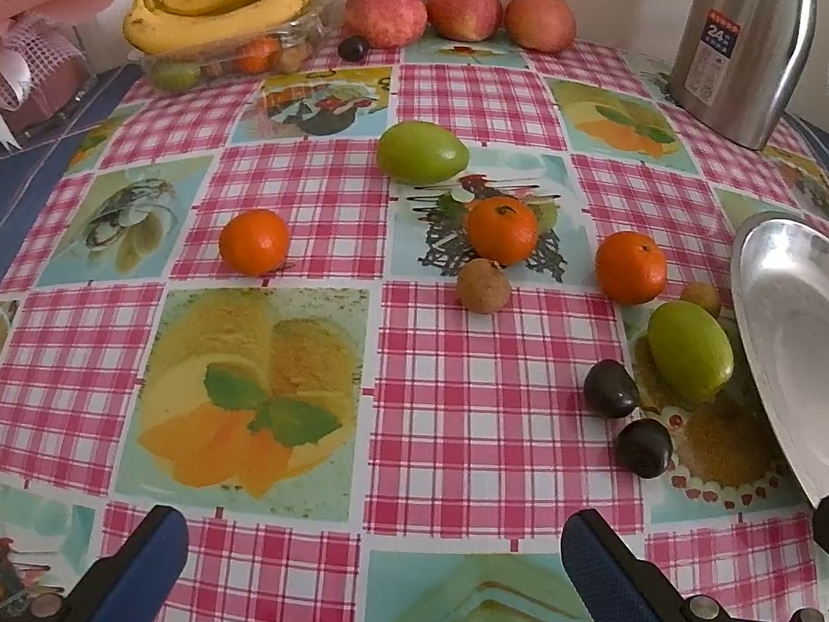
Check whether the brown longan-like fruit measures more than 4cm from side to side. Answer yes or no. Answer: no
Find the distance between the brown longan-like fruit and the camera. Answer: It's about 19.4cm away.
